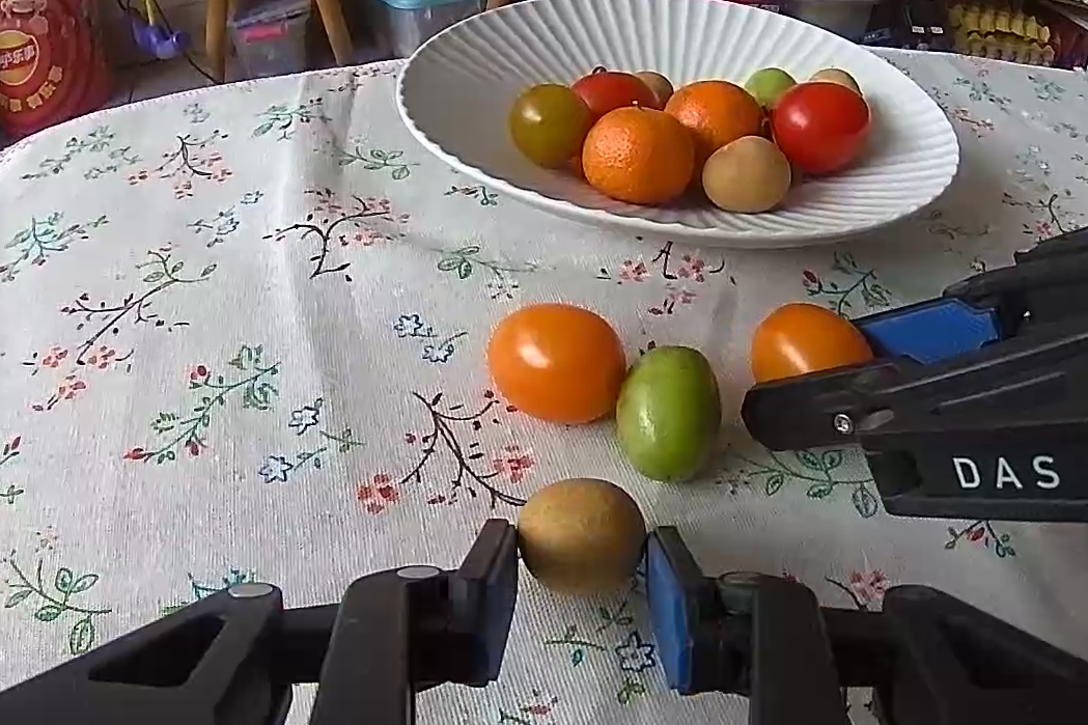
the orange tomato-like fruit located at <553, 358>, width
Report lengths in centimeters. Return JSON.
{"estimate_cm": 4}
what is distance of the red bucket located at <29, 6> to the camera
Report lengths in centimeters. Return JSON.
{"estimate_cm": 87}
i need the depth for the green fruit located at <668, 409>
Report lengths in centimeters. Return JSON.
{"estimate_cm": 18}
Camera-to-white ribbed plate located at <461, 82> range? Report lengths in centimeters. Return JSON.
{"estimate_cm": 28}
